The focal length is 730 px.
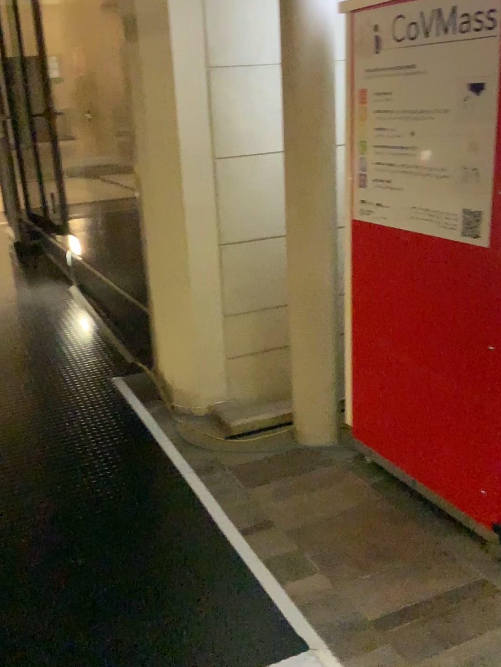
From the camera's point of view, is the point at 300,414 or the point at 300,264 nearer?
the point at 300,264

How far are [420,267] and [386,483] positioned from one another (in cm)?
93

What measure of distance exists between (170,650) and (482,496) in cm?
115

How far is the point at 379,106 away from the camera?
2.61 m

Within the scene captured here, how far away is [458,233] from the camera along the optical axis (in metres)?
2.36

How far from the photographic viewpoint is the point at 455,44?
7.25ft

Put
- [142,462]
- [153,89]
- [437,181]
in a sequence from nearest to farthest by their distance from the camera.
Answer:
[437,181] < [142,462] < [153,89]

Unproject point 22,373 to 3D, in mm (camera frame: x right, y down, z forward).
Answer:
(-1211, 214, 3840)

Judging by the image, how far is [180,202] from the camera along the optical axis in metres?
3.35

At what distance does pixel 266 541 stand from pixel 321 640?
551 mm

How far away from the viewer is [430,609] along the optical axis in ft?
7.37

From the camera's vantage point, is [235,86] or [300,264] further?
[235,86]

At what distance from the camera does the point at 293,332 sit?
3.17m

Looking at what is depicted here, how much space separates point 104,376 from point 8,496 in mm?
1129

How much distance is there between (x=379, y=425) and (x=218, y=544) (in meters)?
0.88

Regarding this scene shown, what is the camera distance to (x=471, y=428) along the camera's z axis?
2.47m

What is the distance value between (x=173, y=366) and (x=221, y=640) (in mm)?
1781

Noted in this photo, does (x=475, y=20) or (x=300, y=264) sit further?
(x=300, y=264)

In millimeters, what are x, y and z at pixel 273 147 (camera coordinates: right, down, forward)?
(108, -890, 3480)

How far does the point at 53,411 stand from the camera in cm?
344

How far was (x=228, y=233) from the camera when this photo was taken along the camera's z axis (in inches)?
138

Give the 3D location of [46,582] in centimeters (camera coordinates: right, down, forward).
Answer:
(-65, 80, 233)

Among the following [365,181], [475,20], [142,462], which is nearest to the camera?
[475,20]
